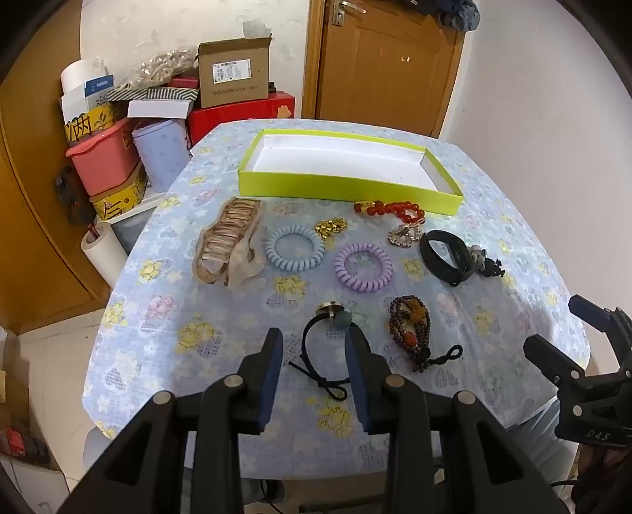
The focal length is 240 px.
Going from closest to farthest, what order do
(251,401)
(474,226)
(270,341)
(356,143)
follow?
1. (251,401)
2. (270,341)
3. (474,226)
4. (356,143)

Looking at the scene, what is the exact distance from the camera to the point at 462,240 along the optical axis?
252 millimetres

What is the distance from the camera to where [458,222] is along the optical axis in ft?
0.90

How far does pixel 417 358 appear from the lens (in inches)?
6.01

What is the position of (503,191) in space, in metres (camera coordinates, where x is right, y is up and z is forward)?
(1.066, 0.444, 0.989)

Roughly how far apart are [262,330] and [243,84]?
33.97 inches

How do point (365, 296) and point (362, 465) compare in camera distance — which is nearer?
point (362, 465)

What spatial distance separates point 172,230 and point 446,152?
1.847 feet

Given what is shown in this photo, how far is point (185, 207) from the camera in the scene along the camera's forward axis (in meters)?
0.25

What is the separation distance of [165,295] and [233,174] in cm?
19.8

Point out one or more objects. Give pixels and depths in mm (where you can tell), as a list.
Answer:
- pink bin [104, 159]
- black wristband [447, 255]
- gold chain [330, 228]
- shallow lime-green box [347, 189]: 266 mm
- wooden door [387, 64]

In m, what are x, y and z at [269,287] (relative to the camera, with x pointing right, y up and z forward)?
(-0.035, -0.013, 0.195)

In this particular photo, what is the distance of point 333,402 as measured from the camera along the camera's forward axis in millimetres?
141

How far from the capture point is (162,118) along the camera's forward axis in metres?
0.55

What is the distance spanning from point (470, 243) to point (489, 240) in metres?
0.05

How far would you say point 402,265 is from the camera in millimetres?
220

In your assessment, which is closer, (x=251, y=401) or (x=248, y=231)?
(x=251, y=401)

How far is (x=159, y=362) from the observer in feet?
0.47
